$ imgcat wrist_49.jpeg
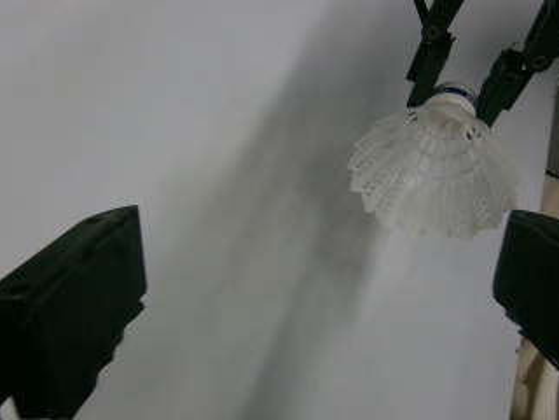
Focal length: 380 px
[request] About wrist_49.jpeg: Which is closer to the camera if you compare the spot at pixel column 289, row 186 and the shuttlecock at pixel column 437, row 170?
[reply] The nearer one is the shuttlecock at pixel column 437, row 170.
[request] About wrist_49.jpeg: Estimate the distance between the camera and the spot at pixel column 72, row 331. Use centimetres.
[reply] Roughly 6.6 cm from the viewpoint.
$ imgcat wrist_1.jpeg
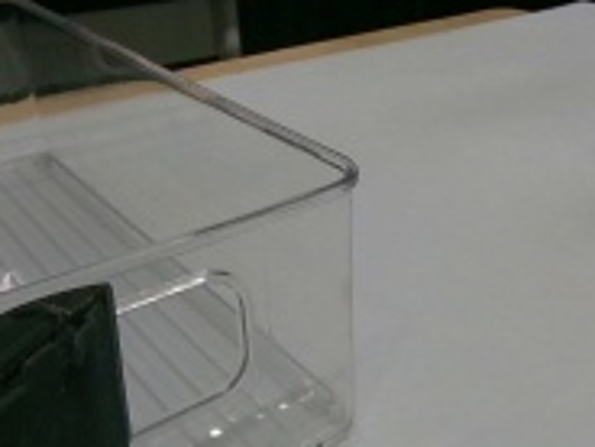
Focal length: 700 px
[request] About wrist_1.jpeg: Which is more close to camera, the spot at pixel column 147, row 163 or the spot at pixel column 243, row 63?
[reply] the spot at pixel column 147, row 163
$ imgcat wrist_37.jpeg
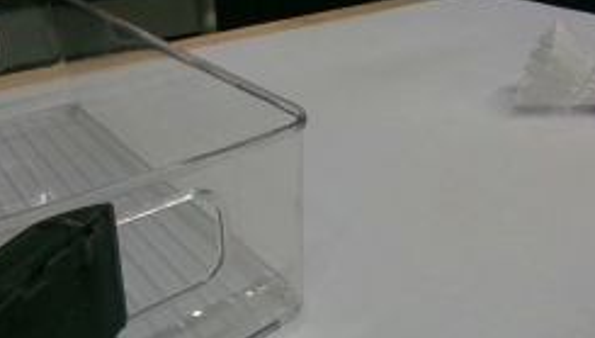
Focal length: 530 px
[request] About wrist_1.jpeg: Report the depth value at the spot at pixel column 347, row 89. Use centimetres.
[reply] Approximately 45.7 cm.
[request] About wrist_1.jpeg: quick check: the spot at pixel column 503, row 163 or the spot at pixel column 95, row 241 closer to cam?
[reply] Should be the spot at pixel column 95, row 241.
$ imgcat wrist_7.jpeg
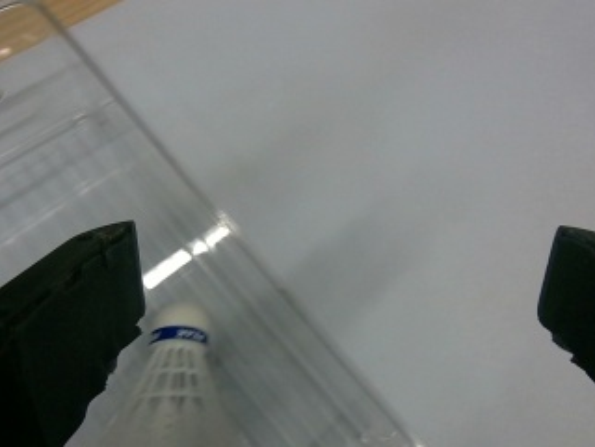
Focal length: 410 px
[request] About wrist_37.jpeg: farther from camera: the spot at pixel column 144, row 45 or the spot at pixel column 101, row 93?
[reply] I think the spot at pixel column 101, row 93.
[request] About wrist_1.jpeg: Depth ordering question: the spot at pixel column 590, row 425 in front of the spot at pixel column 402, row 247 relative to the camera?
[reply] yes
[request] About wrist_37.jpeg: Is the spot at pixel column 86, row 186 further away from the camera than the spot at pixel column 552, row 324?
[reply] yes
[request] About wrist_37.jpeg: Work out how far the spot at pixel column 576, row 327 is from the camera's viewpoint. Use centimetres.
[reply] Roughly 18.6 cm from the viewpoint.
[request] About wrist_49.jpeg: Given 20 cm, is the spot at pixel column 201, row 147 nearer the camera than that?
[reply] no
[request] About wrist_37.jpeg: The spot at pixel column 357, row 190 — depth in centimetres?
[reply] That's 27.1 cm.
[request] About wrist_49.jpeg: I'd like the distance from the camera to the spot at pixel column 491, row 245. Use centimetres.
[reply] Maybe 23.9 cm.
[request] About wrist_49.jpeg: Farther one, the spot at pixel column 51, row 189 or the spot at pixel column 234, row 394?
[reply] That would be the spot at pixel column 51, row 189.
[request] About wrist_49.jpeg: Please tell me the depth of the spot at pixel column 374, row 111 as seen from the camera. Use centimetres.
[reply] 28.3 cm from the camera.
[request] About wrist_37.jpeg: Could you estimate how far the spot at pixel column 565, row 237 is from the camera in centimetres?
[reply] Looks like 23.4 cm.
